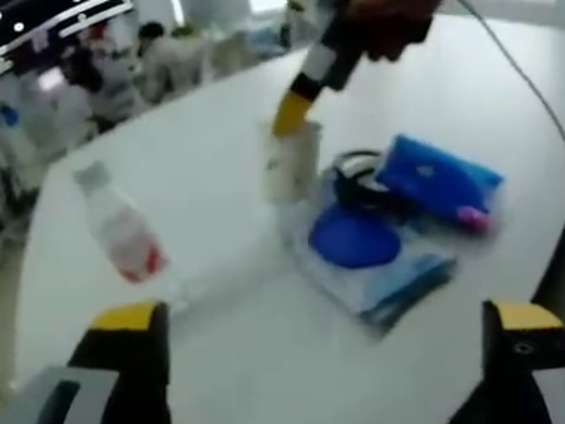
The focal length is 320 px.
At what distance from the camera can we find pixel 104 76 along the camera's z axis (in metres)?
2.331

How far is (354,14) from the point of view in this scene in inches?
9.29

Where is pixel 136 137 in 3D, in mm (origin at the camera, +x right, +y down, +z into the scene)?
(-430, -202, 830)

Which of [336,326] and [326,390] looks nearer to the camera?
[326,390]

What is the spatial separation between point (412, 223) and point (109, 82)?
2971mm

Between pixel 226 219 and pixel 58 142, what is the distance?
2.431 meters

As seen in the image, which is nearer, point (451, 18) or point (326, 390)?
point (326, 390)

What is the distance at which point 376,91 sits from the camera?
0.689 meters

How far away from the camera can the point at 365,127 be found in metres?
0.553

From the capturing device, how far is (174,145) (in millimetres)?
701

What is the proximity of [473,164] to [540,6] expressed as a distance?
7.667 ft

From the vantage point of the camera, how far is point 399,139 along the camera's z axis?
1.069 feet

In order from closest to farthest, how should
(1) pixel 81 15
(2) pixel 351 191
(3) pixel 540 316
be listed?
(3) pixel 540 316
(2) pixel 351 191
(1) pixel 81 15

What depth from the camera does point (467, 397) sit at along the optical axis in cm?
17.6

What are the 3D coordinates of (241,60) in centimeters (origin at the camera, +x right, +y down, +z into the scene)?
(-44.2, -149.7, 289.1)

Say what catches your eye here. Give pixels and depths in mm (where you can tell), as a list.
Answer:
- black cable coil (353,179)
- clear plastic bottle (118,223)
- cup (290,164): 307 mm
- blue pouch (437,179): 310 mm
- thin cable (536,91)
- table (278,390): 228 mm

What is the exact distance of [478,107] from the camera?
1.683 feet

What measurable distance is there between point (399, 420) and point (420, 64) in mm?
912
